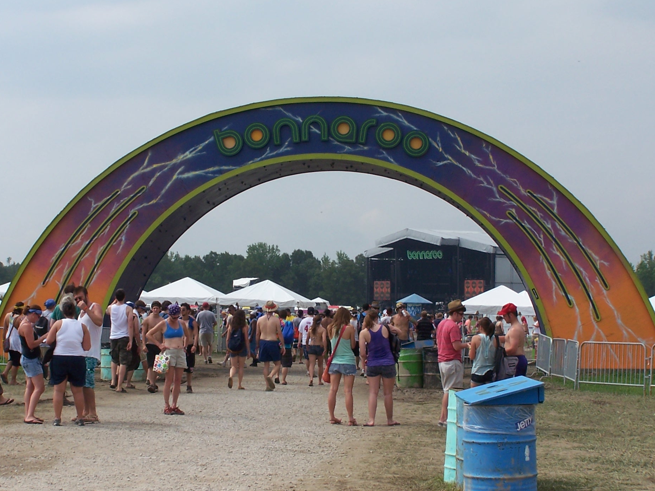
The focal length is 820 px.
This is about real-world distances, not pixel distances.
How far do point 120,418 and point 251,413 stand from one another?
1938 millimetres

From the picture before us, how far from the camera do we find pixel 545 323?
767 inches

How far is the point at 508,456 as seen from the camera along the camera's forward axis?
6.36m

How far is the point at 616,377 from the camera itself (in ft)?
54.9

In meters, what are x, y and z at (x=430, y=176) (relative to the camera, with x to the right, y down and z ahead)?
(2.50, -1.67, 19.96)

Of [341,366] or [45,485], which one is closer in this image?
[45,485]

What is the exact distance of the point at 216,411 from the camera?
40.2 ft

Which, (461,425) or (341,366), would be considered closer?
(461,425)

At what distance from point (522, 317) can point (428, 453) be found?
25.0 metres

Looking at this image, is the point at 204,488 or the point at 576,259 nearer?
the point at 204,488

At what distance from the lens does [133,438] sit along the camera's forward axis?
9.59m

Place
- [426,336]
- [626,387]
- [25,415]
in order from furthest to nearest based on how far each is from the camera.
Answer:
[426,336]
[626,387]
[25,415]

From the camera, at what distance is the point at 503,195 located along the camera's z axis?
64.7ft

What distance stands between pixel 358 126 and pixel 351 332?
32.0 ft

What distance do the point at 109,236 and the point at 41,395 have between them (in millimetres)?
7603

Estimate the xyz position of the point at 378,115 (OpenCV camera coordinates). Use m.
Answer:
(1.27, -3.21, 20.23)

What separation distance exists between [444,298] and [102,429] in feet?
211

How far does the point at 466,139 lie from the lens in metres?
19.9

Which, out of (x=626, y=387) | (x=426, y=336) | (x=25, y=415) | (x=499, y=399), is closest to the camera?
(x=499, y=399)

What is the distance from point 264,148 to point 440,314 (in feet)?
67.2

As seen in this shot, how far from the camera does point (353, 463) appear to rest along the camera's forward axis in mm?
8380

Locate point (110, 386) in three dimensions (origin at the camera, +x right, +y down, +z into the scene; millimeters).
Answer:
(-4099, 2676, 15495)

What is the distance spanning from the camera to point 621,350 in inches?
697
